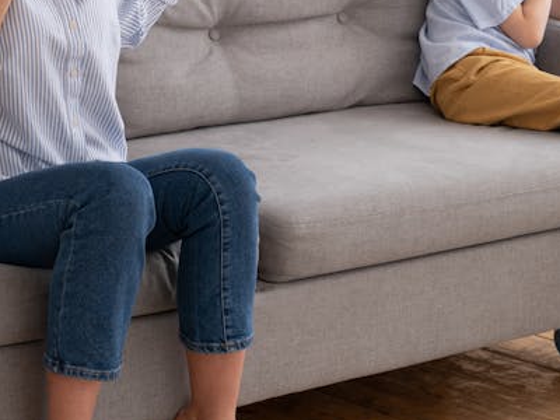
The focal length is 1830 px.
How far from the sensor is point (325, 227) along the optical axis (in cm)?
261

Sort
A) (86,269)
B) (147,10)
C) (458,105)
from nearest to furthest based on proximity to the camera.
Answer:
(86,269)
(147,10)
(458,105)

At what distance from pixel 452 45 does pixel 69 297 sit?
1.21 m

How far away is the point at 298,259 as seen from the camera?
259 cm

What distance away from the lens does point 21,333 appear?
93.1 inches

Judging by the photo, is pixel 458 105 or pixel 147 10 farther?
pixel 458 105

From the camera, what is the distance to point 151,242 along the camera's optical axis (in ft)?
8.16

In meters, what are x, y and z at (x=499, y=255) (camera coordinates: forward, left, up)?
(2.88, -0.34, -0.07)

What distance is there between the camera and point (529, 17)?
3270 mm

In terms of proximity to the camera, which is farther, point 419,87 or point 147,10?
point 419,87

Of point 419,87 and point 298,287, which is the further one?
point 419,87

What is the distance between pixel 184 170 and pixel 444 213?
19.9 inches

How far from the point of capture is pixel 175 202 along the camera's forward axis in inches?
95.1

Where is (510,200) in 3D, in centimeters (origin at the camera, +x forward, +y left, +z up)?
(283, -36, 1)

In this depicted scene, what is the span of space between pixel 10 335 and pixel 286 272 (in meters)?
0.44

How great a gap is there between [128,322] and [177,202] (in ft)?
0.59

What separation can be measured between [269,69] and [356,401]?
0.60 meters

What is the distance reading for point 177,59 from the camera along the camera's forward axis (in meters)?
3.09

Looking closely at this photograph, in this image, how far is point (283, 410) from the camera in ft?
10.1

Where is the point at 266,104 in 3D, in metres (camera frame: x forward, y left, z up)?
(3.21, 0.02, 0.19)

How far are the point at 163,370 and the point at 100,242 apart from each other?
1.02ft

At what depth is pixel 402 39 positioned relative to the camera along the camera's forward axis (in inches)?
134

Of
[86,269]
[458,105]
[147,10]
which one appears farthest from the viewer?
[458,105]
